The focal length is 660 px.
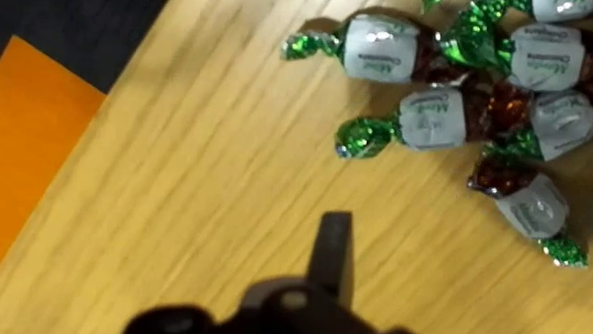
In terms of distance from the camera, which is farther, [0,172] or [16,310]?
[0,172]

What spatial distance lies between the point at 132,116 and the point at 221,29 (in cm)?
4.6

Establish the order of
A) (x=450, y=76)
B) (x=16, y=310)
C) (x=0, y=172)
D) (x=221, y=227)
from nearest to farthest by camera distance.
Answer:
(x=450, y=76) → (x=221, y=227) → (x=16, y=310) → (x=0, y=172)

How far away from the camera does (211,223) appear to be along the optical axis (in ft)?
0.828

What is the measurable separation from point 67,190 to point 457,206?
143 millimetres

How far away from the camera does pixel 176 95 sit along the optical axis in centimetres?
23.2

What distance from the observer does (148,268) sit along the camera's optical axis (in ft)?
0.875

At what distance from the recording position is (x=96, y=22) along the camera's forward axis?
1047 mm

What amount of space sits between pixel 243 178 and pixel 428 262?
0.075 metres

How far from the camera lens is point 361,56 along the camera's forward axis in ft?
0.655

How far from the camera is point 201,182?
24.5 centimetres

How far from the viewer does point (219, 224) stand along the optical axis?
25.2cm

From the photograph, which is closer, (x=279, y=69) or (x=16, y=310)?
(x=279, y=69)

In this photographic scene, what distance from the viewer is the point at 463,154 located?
0.730ft

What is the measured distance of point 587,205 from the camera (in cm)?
22.3

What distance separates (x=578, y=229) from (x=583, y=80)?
6.0 centimetres

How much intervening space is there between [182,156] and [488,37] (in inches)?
4.52

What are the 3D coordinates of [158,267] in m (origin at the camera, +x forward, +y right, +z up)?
(0.266, -0.052, -0.039)

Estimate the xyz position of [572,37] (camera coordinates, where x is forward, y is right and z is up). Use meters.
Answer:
(0.187, 0.083, 0.039)

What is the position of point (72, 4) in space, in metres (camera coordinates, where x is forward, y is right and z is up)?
(1.039, -0.325, 0.242)

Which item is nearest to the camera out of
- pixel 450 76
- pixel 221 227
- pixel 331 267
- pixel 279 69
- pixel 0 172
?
pixel 331 267

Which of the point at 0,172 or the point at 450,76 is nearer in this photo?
the point at 450,76

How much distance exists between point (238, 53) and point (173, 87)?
26mm
